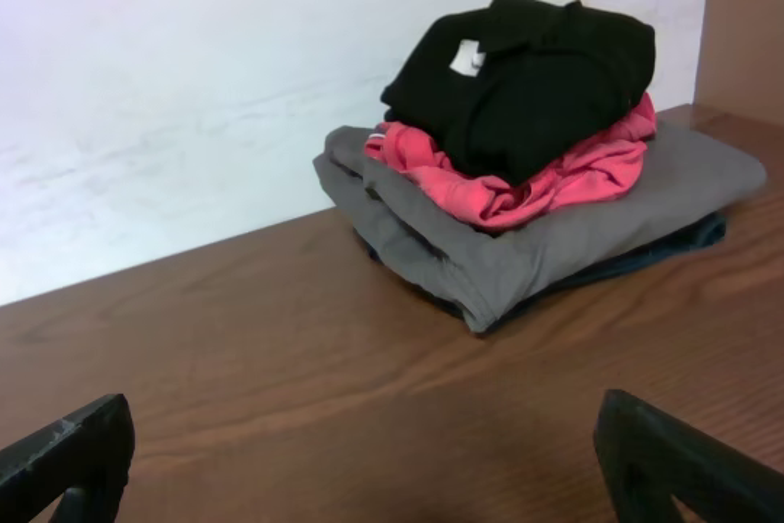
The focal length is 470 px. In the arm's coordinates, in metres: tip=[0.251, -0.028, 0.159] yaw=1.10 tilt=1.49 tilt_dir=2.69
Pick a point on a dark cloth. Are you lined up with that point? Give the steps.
Dark cloth: pixel (562, 79)
Spot straight below the gripper: below the picture
Error right in the picture ≈ 0.142 m
Error up in the picture ≈ 0.282 m
Picture right, in the arm's axes = (cos(yaw), sin(yaw)) = (cos(1.10), sin(1.10)) = (0.454, 0.891)
Picture up, in the arm's axes = (-sin(yaw), cos(yaw)) = (-0.891, 0.454)
Move = error right × picture right + error up × picture up = 0.142 × (0.454, 0.891) + 0.282 × (-0.891, 0.454) = (-0.187, 0.255) m
New position = tip + move = (0.251, -0.028) + (-0.187, 0.255) = (0.064, 0.227) m
Distance to move = √((-0.187)² + 0.255²) = 0.316 m
Lined up (within 0.02 m)? 0.316 ≥ 0.02, so no
